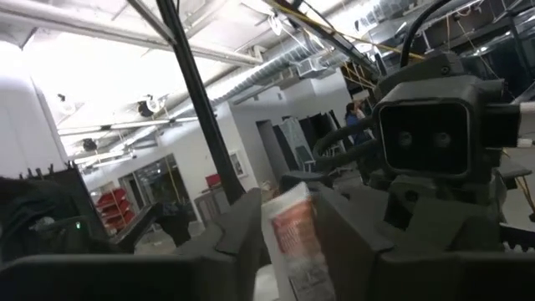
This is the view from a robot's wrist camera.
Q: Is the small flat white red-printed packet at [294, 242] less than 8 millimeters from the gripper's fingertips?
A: No.
